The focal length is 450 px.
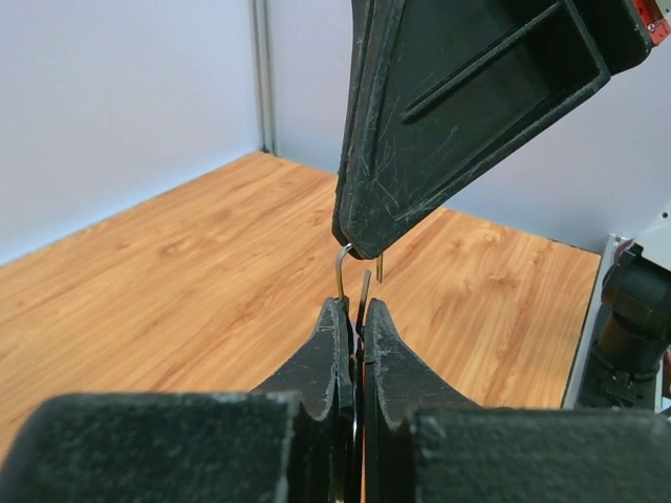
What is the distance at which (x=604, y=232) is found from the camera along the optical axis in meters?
0.732

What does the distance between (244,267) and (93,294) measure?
19.2 cm

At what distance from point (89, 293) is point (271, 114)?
57.1 cm

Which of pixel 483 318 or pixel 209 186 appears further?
pixel 209 186

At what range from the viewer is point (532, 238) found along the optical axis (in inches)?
28.46

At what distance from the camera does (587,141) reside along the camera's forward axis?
2.232ft

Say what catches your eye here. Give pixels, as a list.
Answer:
- thin silver wire keyring (339,275)

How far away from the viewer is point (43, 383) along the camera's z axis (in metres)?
0.477

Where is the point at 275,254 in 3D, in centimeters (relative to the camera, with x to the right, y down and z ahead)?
(-8.8, 0.4, 67.6)

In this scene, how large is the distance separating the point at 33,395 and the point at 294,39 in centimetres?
73.7

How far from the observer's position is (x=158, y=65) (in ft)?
2.502

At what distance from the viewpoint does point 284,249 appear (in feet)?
2.243

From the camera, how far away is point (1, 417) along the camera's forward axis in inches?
17.39

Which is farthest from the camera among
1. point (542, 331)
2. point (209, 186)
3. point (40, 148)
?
point (209, 186)

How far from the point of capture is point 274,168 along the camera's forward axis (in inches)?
36.45

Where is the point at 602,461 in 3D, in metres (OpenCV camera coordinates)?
(0.018, 0.014, 0.029)

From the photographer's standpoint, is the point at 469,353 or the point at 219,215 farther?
the point at 219,215

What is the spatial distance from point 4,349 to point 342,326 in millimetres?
549
